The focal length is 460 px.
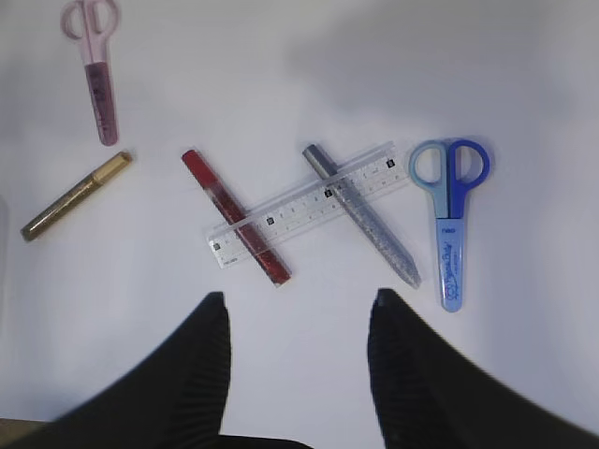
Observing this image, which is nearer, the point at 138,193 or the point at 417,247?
the point at 417,247

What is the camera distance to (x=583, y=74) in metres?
0.30

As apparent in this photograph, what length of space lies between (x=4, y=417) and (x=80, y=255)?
19.5 cm

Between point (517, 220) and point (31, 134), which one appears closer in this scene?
point (517, 220)

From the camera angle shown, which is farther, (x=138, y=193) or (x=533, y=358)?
(x=138, y=193)

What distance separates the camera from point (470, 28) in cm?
31.8

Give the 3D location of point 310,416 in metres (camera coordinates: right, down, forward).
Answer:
(0.007, 0.170, 0.374)

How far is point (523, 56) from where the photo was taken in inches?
12.25

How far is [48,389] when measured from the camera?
440 mm

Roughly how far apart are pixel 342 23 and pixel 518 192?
17.4cm

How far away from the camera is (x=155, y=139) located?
0.39 meters

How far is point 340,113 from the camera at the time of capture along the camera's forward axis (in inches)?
13.63

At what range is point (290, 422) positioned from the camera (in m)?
0.38

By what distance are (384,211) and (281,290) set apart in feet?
0.34

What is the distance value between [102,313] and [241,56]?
25.8 centimetres

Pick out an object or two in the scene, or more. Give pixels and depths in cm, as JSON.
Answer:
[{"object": "ruler", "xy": [309, 203], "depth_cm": 34.3}]

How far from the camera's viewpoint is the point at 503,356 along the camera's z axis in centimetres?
33.3

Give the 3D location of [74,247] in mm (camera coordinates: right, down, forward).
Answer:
(-205, 37, 418)
